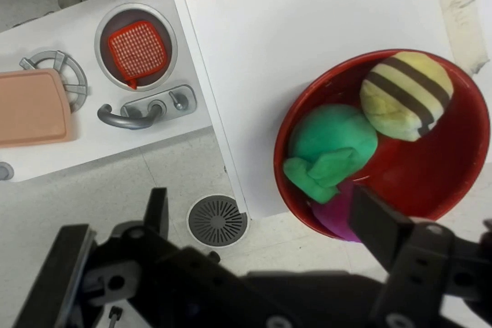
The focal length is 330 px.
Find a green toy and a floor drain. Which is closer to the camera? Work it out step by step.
Green toy: pixel (334, 131), depth ≈ 25.4 cm
Floor drain: pixel (218, 222), depth ≈ 130.6 cm
Compare the depths: 25.4 < 130.6
Closer to the camera: green toy
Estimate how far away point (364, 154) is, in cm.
26.3
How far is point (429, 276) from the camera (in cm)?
8.6
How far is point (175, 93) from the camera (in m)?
0.67
